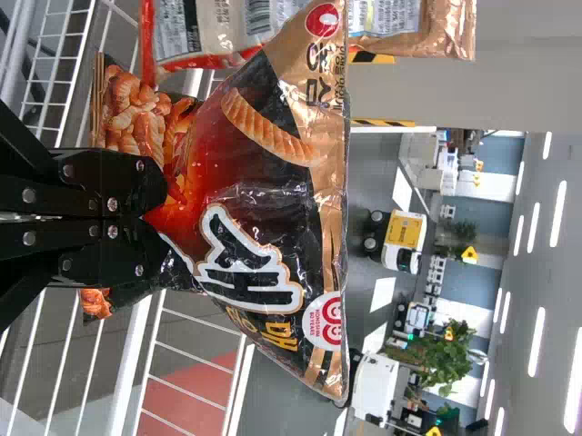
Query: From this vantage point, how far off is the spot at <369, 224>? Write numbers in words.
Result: Four hundred fifty-four centimetres.
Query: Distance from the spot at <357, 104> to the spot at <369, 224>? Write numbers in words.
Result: Two hundred eighty centimetres.
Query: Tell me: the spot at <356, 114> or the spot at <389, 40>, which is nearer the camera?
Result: The spot at <389, 40>.
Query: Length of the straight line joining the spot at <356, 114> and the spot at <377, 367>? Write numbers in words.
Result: Three hundred thirty-two centimetres.
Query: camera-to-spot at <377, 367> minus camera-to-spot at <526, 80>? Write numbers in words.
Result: Two hundred ninety-five centimetres.
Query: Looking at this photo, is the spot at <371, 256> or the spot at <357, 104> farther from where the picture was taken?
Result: The spot at <371, 256>.
